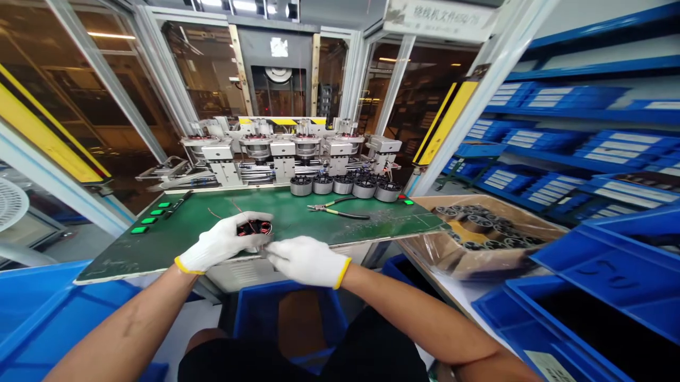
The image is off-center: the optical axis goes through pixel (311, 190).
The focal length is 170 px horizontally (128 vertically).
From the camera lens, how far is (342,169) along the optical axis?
1.646 ft

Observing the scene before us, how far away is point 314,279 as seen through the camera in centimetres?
22.3

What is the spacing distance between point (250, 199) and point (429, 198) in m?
0.64

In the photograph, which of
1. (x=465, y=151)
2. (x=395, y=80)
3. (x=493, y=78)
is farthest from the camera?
(x=465, y=151)

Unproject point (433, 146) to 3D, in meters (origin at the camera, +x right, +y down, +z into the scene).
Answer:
(0.331, -0.159, 0.451)

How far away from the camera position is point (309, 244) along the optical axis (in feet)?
0.83

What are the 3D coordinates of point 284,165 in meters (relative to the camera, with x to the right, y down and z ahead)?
(-0.076, -0.090, 0.458)

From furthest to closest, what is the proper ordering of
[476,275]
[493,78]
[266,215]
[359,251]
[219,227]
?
[359,251], [476,275], [493,78], [266,215], [219,227]

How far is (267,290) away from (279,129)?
102.8 centimetres

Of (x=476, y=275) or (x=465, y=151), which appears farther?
(x=465, y=151)

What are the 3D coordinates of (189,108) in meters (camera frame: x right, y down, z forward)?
(-0.625, -0.551, 0.844)

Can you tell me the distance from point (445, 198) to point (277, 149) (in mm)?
634

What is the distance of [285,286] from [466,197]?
0.97 metres

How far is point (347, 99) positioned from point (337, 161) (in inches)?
31.10

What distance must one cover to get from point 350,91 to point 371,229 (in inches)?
40.80

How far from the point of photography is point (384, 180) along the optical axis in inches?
19.51

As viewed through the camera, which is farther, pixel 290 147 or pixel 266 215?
pixel 290 147

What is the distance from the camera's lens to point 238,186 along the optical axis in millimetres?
501

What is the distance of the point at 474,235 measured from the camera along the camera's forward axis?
554 mm

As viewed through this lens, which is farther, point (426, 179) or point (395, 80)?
point (395, 80)

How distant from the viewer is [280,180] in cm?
50.1

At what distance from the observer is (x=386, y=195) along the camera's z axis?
46.8 cm

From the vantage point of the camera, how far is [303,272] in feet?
0.74
